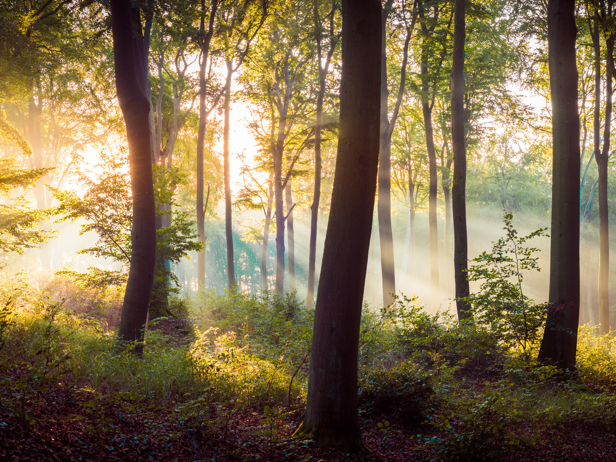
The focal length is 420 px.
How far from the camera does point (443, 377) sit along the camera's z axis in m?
6.51

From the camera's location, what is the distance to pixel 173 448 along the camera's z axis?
14.6ft

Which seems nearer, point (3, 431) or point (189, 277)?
point (3, 431)

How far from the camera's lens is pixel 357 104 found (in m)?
4.74

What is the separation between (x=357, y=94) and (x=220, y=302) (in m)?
13.6

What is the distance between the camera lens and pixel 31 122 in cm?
2534

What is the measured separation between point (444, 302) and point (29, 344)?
24933mm

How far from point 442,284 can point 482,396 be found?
2367cm

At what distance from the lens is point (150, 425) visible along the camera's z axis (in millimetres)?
4926

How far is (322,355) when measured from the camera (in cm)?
466

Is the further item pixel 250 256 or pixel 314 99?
pixel 250 256

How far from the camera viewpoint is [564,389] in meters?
7.40

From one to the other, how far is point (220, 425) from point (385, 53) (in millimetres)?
15195

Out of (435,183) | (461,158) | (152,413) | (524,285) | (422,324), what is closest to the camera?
(152,413)

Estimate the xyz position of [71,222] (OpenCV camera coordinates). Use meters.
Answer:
(-6.31, -0.24, 12.05)

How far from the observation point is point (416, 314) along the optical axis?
409 inches

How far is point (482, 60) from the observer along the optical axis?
1888cm

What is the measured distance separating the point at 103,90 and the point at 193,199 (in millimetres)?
12518

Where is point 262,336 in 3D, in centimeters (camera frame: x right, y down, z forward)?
(-109, 264, 1066)

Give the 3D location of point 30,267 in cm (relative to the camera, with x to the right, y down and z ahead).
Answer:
(-2472, 329, 4054)

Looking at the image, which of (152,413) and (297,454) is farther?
(152,413)

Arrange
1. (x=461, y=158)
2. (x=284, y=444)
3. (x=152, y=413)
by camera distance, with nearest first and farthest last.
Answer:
(x=284, y=444), (x=152, y=413), (x=461, y=158)

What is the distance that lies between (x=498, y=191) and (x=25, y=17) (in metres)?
41.2
